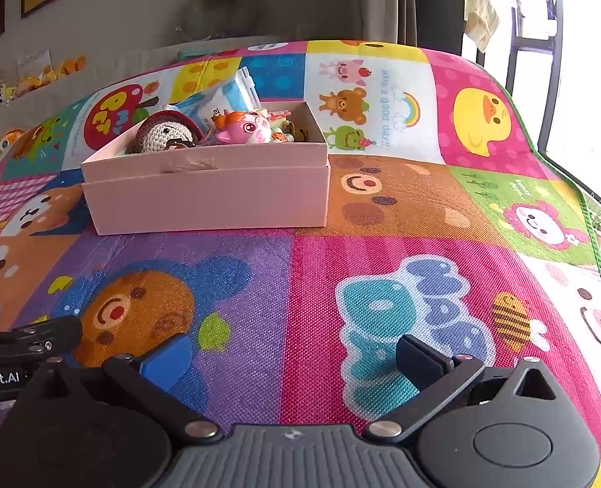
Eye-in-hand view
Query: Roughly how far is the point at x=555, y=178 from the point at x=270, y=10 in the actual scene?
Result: roughly 1150 mm
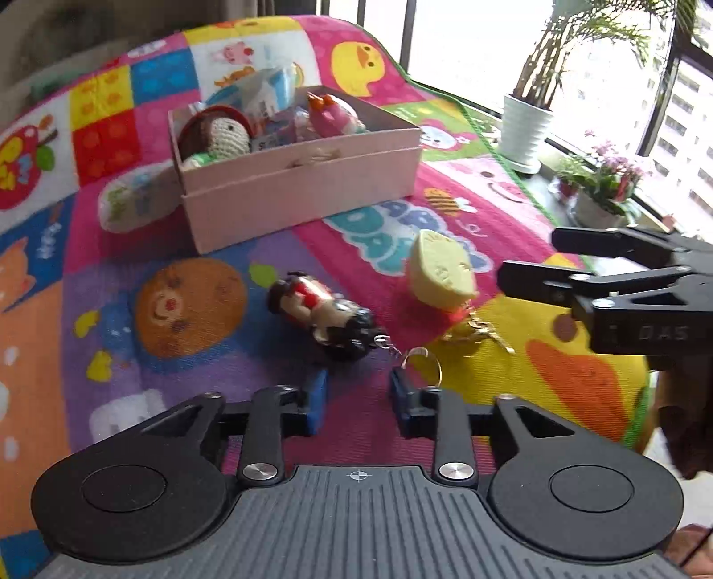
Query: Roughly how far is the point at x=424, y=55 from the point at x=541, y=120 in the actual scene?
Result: roughly 1392 mm
